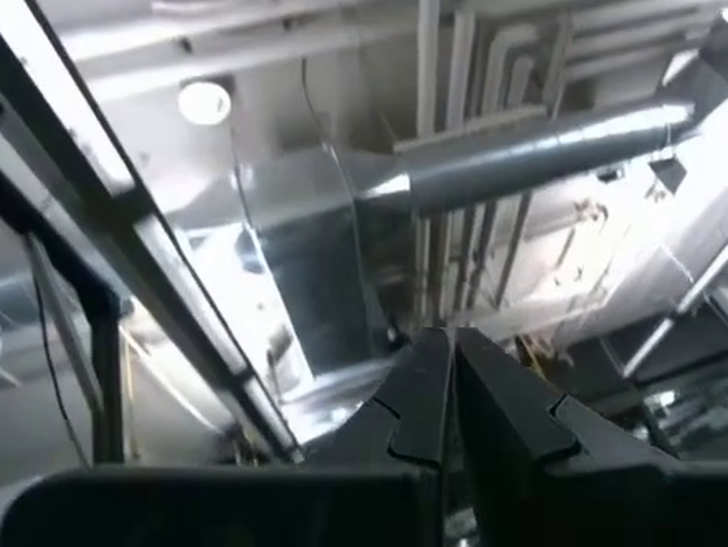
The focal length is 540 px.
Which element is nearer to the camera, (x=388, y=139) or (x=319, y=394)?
(x=388, y=139)

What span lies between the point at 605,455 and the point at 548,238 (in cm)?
264.6

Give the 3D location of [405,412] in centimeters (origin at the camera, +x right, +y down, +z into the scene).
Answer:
(0.5, 1.8, 7.0)

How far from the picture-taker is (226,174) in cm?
161.5

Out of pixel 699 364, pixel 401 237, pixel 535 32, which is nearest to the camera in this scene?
pixel 535 32

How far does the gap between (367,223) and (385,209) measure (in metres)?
0.098

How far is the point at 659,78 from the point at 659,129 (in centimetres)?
21.8

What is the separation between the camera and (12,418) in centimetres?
239.7

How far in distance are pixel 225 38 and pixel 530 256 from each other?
1874mm

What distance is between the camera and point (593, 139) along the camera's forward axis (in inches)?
72.20

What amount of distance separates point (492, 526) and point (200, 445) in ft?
11.133

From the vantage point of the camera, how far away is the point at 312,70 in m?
1.387

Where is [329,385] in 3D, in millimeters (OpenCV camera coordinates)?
(-191, 642, 3131)

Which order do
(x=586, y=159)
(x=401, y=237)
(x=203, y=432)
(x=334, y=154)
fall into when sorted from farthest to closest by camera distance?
(x=203, y=432) → (x=401, y=237) → (x=586, y=159) → (x=334, y=154)

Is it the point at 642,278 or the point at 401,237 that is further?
the point at 642,278

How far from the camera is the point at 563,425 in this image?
6.5 cm

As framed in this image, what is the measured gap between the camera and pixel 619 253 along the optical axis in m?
2.862

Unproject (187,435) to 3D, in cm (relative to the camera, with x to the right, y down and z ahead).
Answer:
(-95.3, 87.9, 302.6)

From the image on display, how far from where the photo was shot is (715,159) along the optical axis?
7.238 feet

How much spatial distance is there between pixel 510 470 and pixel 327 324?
8.151 feet

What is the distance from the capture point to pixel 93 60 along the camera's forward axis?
3.981 feet

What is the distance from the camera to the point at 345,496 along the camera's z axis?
3.5 cm

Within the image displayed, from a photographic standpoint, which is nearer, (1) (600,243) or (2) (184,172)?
(2) (184,172)
